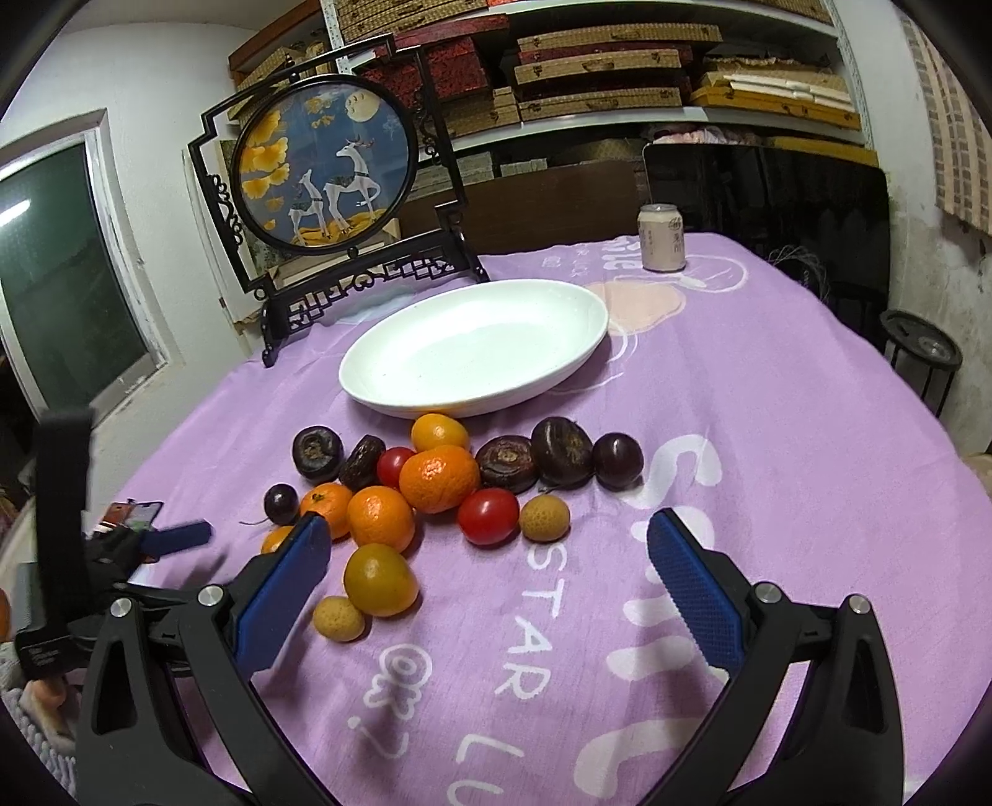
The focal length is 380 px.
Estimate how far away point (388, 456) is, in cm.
24.0
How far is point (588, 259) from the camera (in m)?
0.576
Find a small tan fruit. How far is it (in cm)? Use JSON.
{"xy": [545, 519], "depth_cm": 18.0}
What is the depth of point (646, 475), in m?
0.206
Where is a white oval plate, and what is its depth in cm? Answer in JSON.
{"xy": [483, 348], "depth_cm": 38.0}
